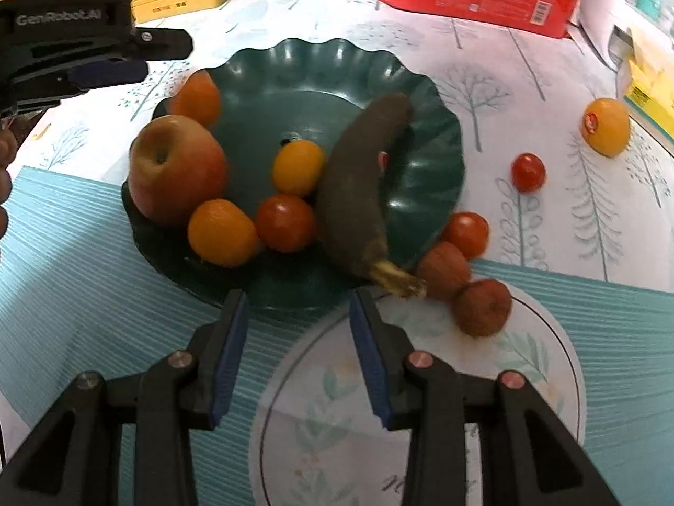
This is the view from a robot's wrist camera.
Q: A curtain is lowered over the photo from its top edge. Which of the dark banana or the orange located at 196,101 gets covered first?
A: The orange
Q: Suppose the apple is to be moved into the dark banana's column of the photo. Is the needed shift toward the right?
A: Yes
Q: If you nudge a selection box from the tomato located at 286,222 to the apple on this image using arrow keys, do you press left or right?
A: Left
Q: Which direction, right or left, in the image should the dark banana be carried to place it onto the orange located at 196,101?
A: Left
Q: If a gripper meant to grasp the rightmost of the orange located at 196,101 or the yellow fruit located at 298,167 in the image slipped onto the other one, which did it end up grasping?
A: The orange
